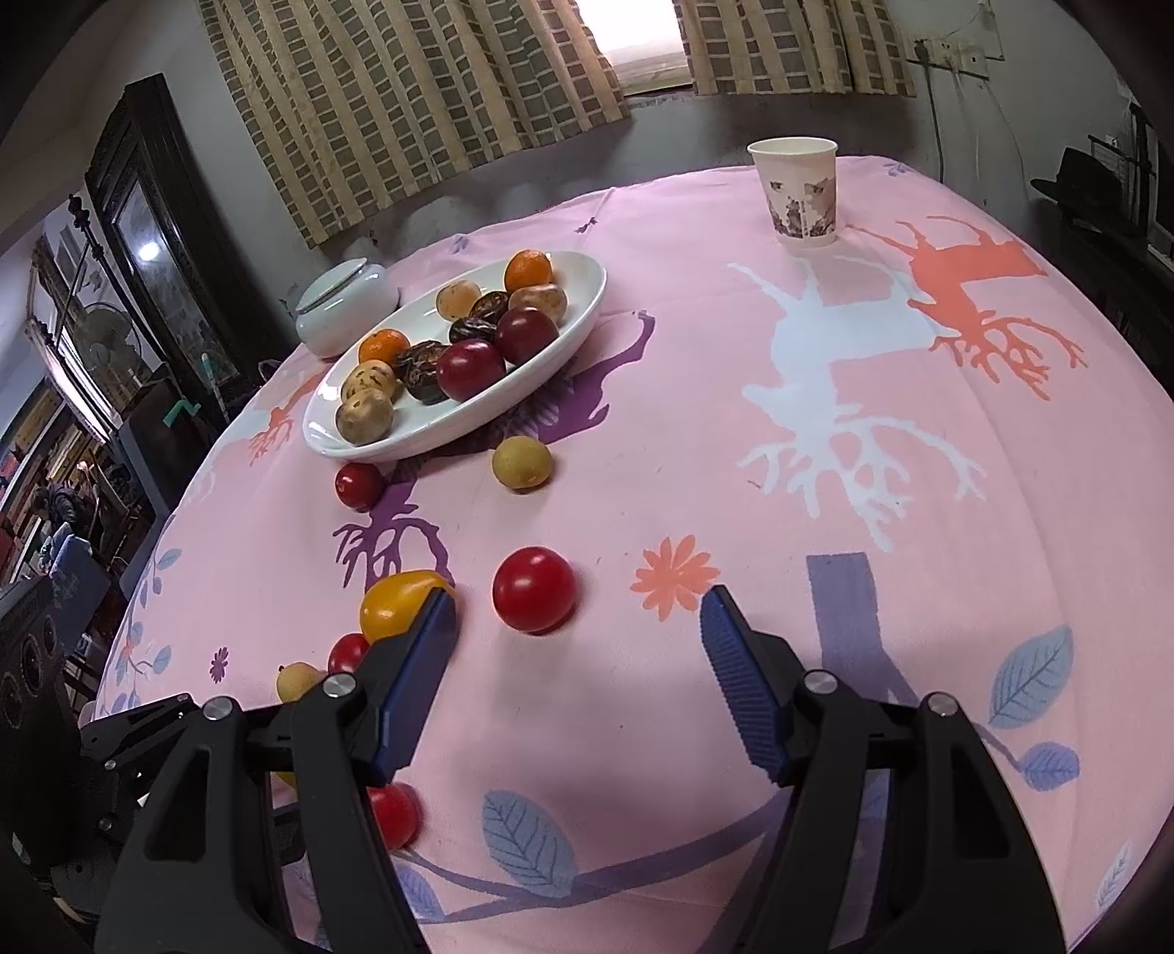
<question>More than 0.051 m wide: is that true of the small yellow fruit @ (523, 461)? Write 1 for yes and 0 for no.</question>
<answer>0</answer>
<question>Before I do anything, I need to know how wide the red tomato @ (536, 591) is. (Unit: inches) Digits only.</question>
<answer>1.3</answer>
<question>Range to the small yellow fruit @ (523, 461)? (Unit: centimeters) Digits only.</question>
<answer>20.8</answer>
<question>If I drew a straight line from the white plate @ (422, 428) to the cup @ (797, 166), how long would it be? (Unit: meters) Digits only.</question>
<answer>0.306</answer>
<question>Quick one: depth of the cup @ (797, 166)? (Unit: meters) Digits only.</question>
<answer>0.236</answer>
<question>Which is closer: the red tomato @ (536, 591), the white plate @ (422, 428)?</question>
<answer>red tomato</answer>
